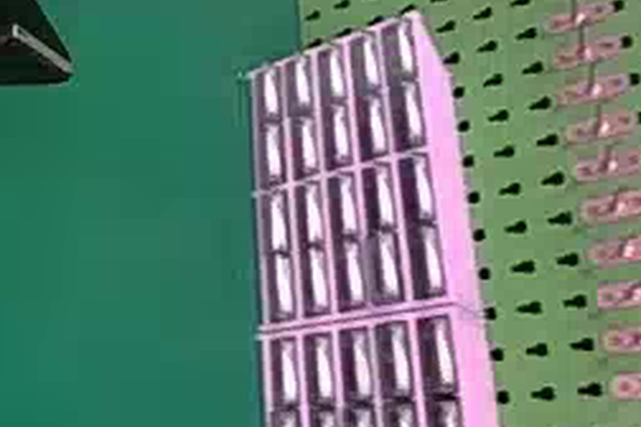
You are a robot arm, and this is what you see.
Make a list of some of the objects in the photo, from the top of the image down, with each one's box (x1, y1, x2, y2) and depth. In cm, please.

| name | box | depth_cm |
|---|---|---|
| silver metallic part | [404, 84, 425, 145] | 56.8 |
| silver metallic part | [420, 226, 445, 295] | 54.4 |
| silver metallic part | [379, 234, 402, 297] | 55.5 |
| silver metallic part | [308, 249, 328, 310] | 59.2 |
| silver metallic part | [275, 254, 295, 315] | 61.2 |
| silver metallic part | [389, 325, 412, 396] | 54.0 |
| silver metallic part | [351, 330, 374, 399] | 55.5 |
| silver metallic part | [313, 336, 336, 402] | 57.7 |
| silver metallic part | [277, 341, 300, 407] | 59.4 |

